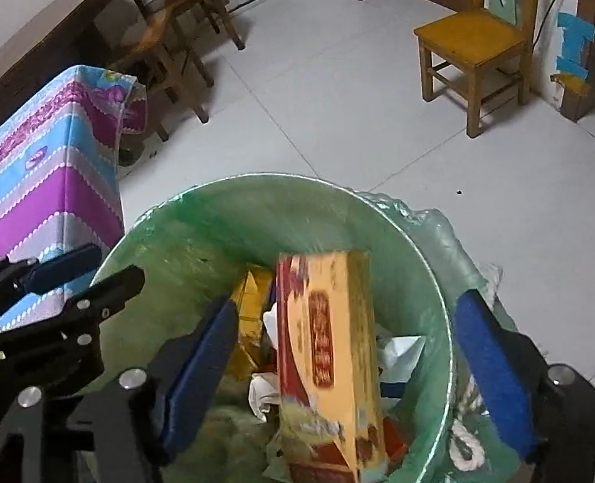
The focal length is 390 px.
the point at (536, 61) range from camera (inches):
35.8
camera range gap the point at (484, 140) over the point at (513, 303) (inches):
9.3
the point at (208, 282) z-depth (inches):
11.7
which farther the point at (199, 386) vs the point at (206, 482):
point at (206, 482)
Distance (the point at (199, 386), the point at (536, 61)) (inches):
49.2
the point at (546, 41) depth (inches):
32.3
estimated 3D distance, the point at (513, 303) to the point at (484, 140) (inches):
19.8
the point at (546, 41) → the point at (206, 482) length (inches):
48.0
